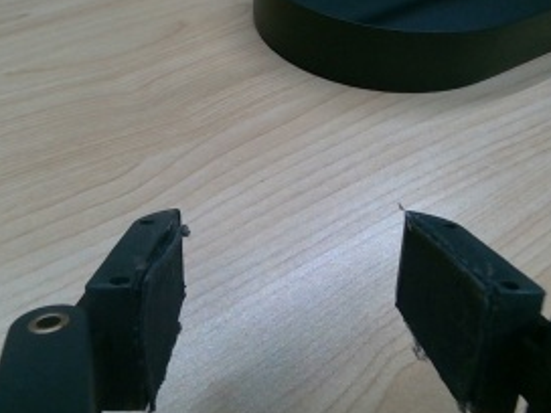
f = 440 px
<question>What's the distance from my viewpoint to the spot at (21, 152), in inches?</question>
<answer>7.1</answer>
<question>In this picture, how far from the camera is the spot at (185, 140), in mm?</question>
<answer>187</answer>
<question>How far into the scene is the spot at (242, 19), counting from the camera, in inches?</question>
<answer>10.0</answer>
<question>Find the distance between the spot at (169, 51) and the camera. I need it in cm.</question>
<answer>23.1</answer>
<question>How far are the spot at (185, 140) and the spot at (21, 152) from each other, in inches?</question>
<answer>2.7</answer>
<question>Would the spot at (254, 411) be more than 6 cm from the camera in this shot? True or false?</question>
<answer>true</answer>
